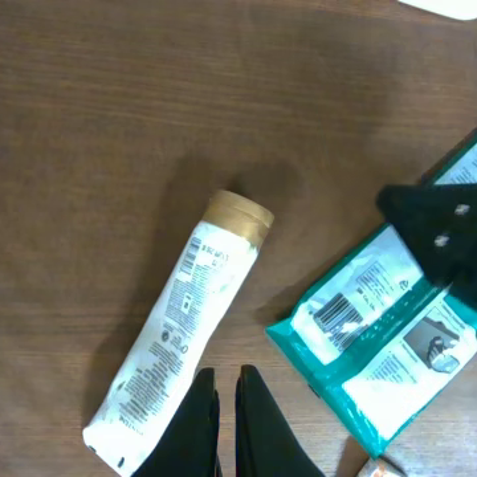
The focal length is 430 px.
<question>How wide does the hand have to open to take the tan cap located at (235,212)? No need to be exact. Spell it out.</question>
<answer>one inch</answer>
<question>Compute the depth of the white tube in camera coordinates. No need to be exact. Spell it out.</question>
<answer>eleven inches</answer>
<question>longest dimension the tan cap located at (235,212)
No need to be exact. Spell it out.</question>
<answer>two inches</answer>
